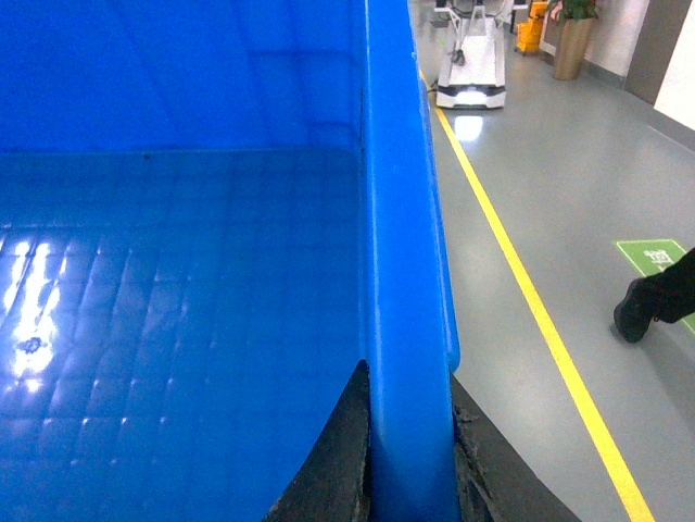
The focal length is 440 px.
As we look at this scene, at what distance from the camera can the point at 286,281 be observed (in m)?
0.272

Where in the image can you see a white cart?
(474,82)

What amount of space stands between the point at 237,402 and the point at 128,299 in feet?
0.344

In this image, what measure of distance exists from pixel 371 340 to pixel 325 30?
7.99 inches

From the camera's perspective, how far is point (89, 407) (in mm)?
246

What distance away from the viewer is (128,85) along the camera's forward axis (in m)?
0.277

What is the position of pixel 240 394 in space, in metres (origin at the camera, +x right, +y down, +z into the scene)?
(-0.060, 0.065, 0.228)

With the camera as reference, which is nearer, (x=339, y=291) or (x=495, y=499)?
(x=495, y=499)

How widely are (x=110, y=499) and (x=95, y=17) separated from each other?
0.252m

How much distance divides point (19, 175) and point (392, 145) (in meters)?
0.333

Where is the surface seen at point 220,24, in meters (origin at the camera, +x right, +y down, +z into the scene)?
(-0.072, -0.131, 0.232)

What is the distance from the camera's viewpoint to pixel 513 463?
7.2cm

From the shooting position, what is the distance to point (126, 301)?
0.271 m

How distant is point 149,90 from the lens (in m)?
0.280

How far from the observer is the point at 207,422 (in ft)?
0.729

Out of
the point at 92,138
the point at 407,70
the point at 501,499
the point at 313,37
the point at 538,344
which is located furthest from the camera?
the point at 538,344

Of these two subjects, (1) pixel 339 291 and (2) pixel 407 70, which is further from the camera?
(1) pixel 339 291

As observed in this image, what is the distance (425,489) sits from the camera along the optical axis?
0.073 meters
